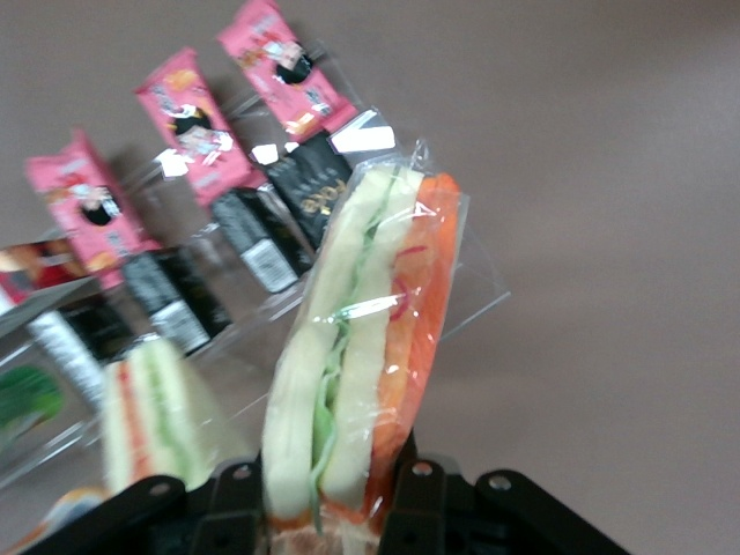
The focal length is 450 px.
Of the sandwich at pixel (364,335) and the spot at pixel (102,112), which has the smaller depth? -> sandwich at pixel (364,335)
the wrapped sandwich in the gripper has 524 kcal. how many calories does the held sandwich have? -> 524 kcal
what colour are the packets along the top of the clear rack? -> mostly pink
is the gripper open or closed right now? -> it's closed around a wrapped sandwich.
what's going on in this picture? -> a black gripper is holding a plastic-wrapped item near a clear rack of packaged snacks, with a plain grey-brown surface behind.
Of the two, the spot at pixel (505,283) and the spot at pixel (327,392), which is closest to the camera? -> spot at pixel (327,392)
